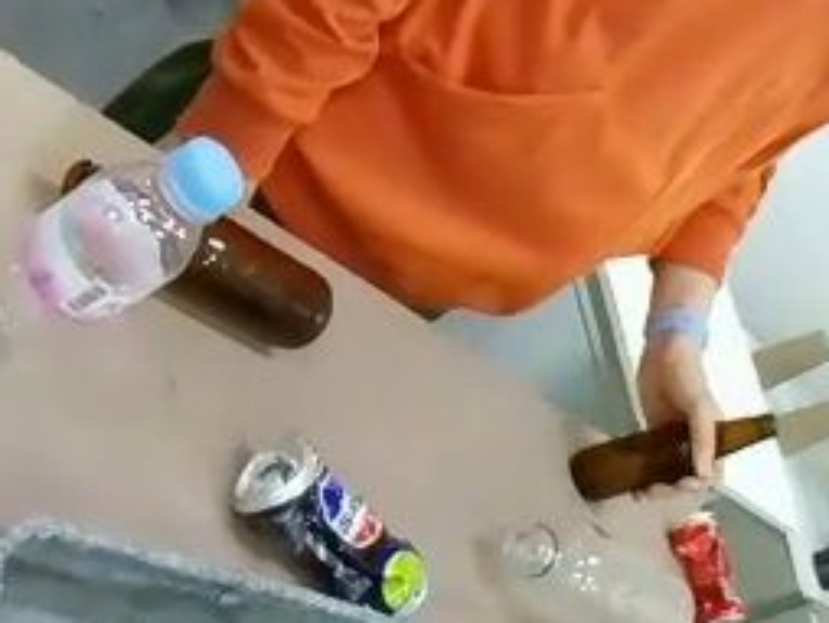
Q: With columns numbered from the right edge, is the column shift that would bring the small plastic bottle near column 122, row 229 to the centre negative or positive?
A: negative
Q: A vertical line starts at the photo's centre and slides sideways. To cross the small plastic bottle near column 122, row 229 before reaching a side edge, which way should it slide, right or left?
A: left
